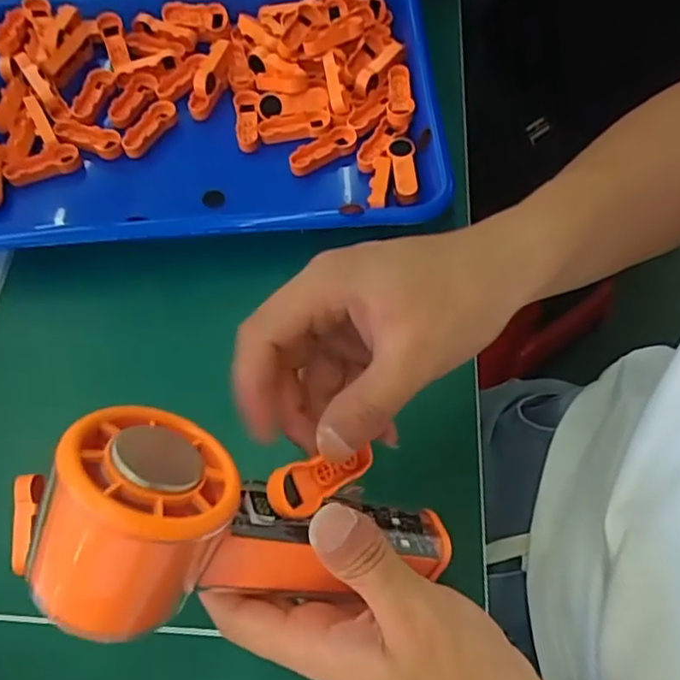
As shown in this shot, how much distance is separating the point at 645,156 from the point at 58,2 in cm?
42.3

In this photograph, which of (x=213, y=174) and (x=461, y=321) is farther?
(x=213, y=174)

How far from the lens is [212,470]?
0.201 m

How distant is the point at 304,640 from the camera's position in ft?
0.669

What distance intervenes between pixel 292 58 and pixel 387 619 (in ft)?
1.305

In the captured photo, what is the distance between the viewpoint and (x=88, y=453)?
182mm

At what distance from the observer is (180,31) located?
0.477 metres

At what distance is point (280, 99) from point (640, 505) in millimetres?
342

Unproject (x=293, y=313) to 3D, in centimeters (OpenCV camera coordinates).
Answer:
(-1.7, -0.9, 22.0)

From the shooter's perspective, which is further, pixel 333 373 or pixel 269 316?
pixel 333 373

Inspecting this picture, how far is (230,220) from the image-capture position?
1.223 feet

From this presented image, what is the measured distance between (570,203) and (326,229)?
0.519 ft

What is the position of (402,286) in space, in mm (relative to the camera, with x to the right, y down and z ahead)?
(22, -18, 220)

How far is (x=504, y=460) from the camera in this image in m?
0.412

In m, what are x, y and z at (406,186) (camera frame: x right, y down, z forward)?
(0.043, -0.097, 0.403)

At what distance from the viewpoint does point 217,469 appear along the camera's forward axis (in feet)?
0.663

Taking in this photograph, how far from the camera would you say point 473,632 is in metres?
0.197

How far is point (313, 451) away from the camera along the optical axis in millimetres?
239

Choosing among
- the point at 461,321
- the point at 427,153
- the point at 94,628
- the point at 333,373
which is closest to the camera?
the point at 94,628

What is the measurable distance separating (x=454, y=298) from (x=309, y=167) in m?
0.229

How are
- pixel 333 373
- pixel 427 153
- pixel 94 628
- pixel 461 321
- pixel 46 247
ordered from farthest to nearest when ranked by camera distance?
pixel 427 153 > pixel 46 247 > pixel 333 373 > pixel 461 321 > pixel 94 628

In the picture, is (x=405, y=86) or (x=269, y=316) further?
(x=405, y=86)

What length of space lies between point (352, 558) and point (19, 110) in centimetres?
39.9
